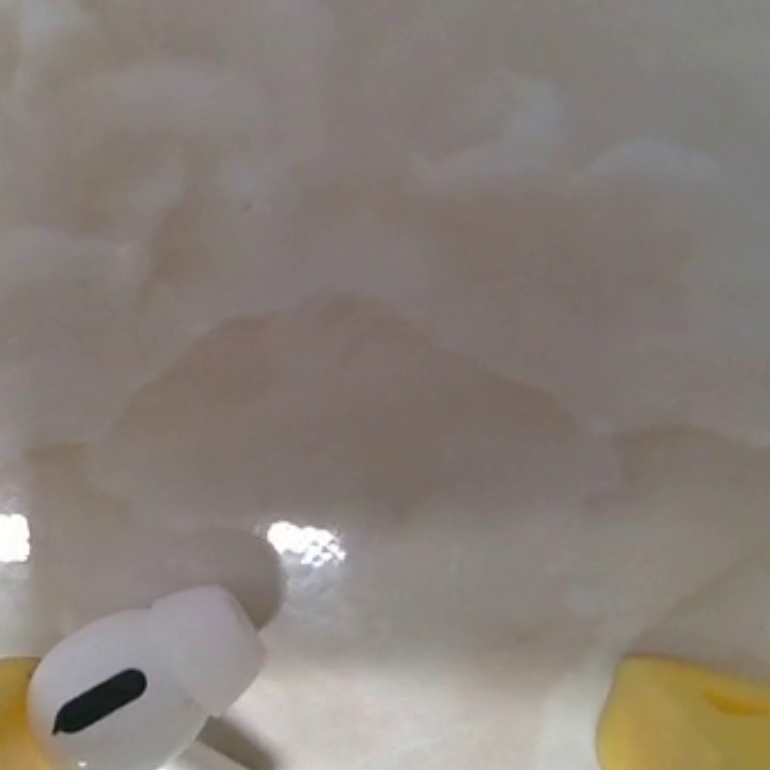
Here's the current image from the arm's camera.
Q: in the gripper's frame, how should the end effector translate to align with the white earbud located at <125, 694> (mm)? Format: JSON Count right and down as positive. Answer: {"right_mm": -20, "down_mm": -7}
